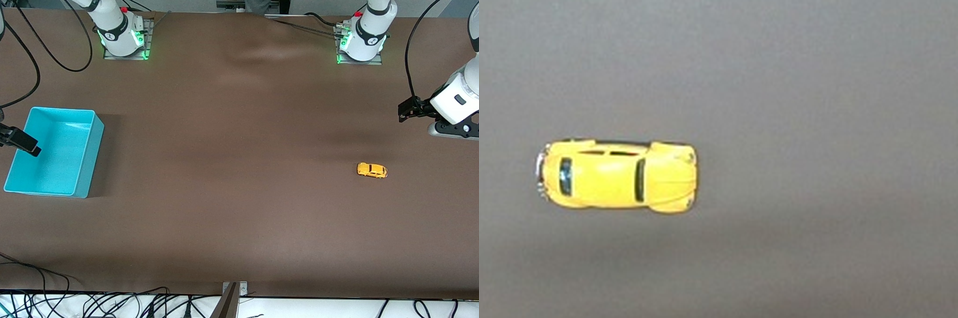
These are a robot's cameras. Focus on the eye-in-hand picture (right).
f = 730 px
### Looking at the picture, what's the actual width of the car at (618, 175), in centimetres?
4 cm

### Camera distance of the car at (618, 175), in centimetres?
It's roughly 48 cm from the lens.

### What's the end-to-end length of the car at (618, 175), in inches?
It comes to about 4 in.

